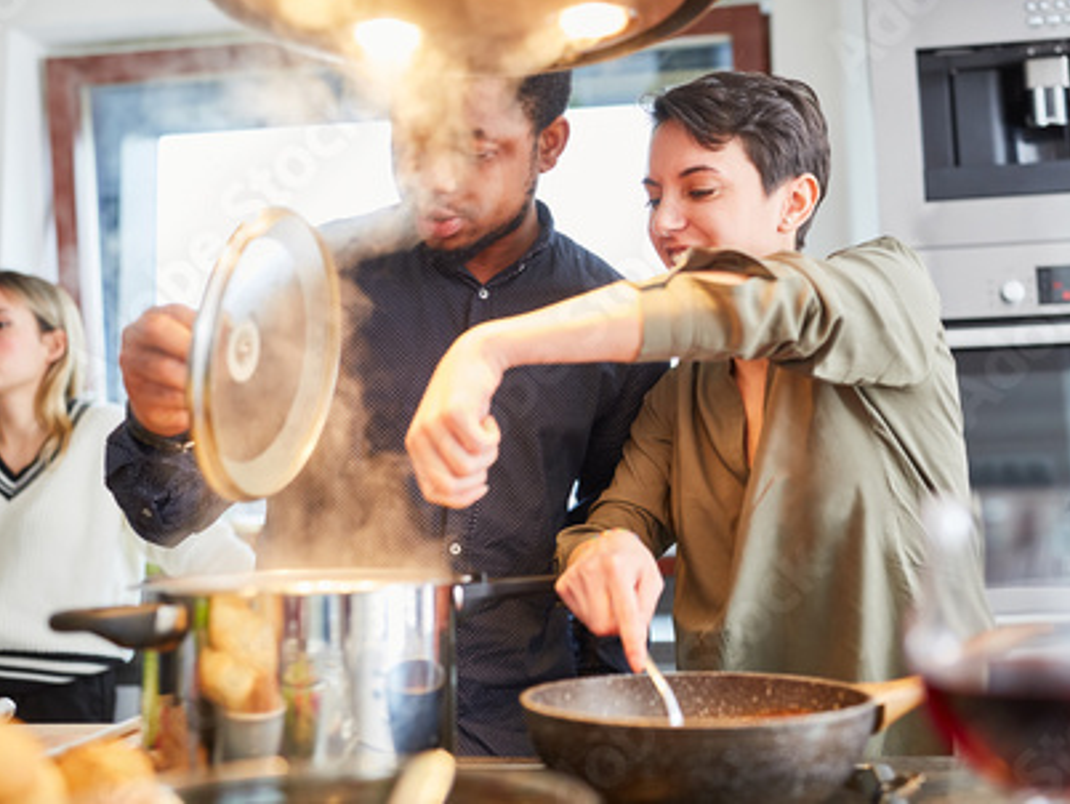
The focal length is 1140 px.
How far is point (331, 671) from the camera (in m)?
0.685
